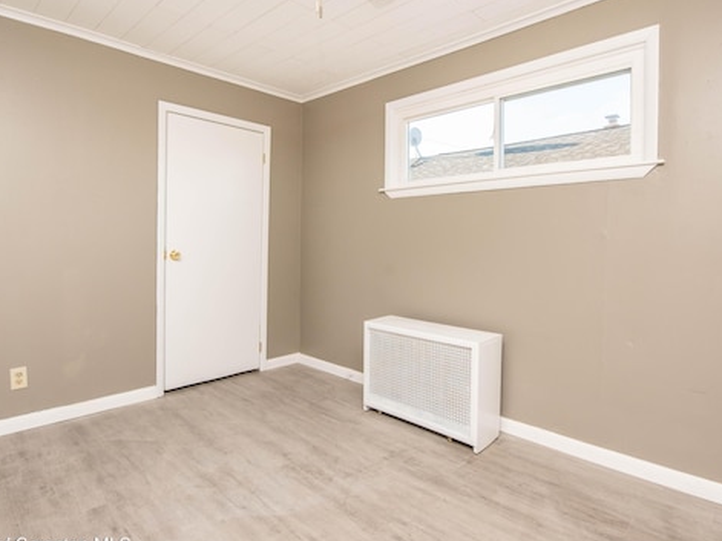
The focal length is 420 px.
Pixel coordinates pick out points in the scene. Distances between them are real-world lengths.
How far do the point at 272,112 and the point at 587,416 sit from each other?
3310 millimetres

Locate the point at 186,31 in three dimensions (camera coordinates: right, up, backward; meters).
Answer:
(-1.13, 1.55, -2.58)

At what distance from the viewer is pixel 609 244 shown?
2.25m

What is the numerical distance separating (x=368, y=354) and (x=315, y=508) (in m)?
1.16

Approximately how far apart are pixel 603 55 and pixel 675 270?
1.18 m

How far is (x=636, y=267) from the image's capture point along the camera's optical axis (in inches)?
85.6

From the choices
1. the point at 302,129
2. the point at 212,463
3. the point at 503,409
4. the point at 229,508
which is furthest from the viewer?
the point at 302,129

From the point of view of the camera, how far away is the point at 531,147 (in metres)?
2.56

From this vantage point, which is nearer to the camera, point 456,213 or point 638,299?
point 638,299

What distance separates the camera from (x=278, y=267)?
12.7 feet

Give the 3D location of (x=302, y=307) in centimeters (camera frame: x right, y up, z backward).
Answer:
(-57, -34, -404)

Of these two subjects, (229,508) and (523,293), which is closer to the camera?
(229,508)

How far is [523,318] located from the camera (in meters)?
2.57

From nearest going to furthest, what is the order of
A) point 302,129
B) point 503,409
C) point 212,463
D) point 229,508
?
point 229,508 → point 212,463 → point 503,409 → point 302,129

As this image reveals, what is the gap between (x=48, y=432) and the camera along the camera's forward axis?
8.25 ft

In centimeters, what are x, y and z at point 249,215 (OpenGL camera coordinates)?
(-98, 49, -360)

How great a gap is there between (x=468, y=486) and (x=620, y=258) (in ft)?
4.58

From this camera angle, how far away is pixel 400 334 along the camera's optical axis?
275 cm

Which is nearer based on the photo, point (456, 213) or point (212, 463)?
point (212, 463)

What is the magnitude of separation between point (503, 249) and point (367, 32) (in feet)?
5.36

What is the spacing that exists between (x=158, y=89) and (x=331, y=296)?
214cm

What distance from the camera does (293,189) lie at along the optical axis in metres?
3.93

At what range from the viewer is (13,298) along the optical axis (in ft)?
8.08
